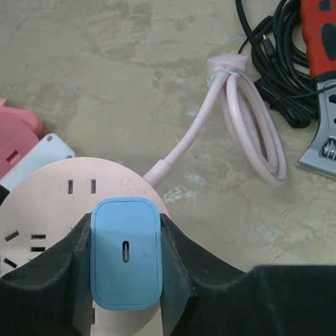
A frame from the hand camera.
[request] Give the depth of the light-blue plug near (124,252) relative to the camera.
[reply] around 117 mm
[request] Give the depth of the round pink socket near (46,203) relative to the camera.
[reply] around 156 mm
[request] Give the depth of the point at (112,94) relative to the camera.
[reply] around 345 mm
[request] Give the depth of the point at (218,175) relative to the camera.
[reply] around 277 mm
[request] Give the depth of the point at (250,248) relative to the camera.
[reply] around 245 mm
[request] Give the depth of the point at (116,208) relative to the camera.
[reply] around 118 mm
